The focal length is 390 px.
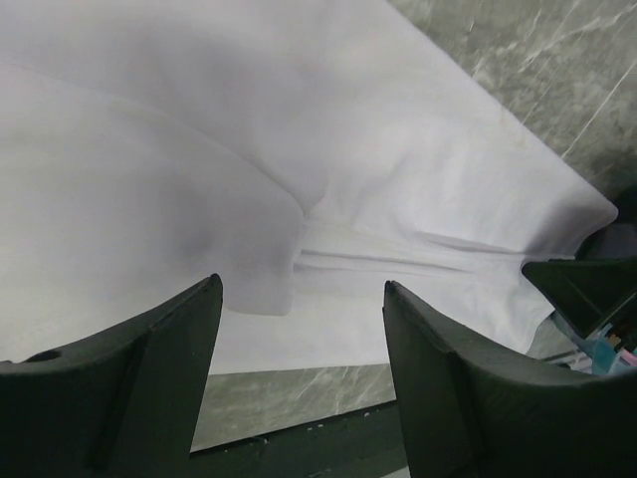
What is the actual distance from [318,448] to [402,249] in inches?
7.89

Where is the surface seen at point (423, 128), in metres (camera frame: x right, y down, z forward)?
(0.066, -0.070, 0.240)

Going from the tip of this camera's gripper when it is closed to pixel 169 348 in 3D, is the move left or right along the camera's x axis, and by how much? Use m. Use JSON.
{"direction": "left", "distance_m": 0.032}

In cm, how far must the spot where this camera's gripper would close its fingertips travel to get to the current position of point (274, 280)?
9.2

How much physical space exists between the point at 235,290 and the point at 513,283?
29.0 centimetres

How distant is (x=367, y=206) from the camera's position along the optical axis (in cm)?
24.7

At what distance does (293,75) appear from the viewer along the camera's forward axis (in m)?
0.187

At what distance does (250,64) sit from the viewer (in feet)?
0.574

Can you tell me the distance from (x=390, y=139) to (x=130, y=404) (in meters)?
0.197

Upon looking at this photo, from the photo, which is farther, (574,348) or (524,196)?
(574,348)

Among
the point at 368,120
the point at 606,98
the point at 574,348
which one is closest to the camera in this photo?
the point at 368,120

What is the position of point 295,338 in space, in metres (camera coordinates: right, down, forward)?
(-0.015, 0.067, 0.271)

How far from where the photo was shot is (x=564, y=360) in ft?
1.838

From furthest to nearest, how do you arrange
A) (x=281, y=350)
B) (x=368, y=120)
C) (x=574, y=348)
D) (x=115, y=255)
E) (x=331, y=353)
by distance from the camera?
1. (x=574, y=348)
2. (x=331, y=353)
3. (x=281, y=350)
4. (x=368, y=120)
5. (x=115, y=255)

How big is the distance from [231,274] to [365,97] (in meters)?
0.123

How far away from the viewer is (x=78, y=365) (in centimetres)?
6.7

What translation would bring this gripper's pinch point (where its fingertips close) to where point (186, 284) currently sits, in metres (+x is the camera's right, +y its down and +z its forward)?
(-0.065, 0.005, 0.061)

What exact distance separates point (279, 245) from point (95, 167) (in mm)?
103

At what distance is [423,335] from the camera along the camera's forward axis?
95 mm

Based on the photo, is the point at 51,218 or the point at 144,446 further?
the point at 51,218

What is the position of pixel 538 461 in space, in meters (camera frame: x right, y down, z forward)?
(0.030, 0.030, 0.052)

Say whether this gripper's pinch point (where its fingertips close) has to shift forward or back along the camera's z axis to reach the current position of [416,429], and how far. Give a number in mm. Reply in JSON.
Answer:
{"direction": "back", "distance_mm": 47}

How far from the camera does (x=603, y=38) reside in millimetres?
286

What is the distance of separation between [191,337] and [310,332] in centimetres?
16.7

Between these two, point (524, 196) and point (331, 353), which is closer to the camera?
point (331, 353)

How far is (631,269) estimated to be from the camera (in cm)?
28.5

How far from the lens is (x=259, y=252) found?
0.736 ft
